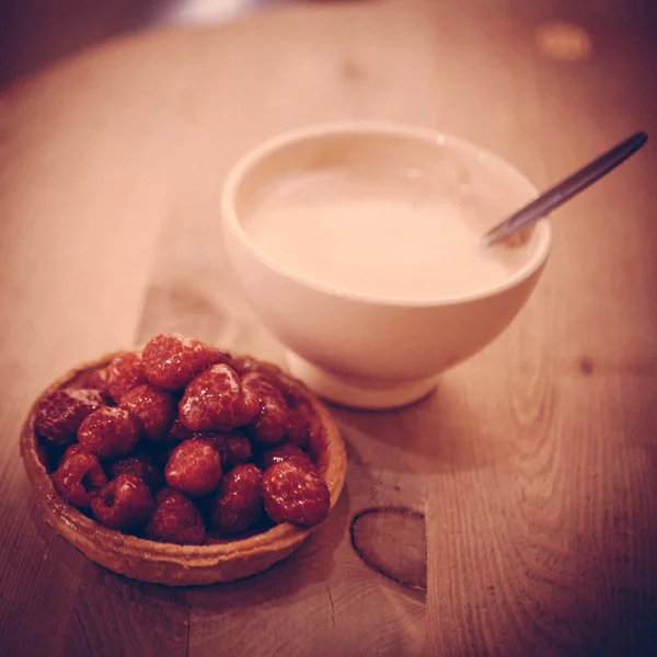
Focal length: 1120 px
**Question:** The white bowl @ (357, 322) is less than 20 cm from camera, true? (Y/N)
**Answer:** N.

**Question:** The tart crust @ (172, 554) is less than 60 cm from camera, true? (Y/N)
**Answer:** Y.

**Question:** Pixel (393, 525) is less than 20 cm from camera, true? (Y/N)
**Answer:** N.

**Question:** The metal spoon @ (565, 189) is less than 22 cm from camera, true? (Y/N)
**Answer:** N.

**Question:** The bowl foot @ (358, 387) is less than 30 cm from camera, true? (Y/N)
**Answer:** N.

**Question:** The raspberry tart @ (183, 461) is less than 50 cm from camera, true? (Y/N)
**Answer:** Y.

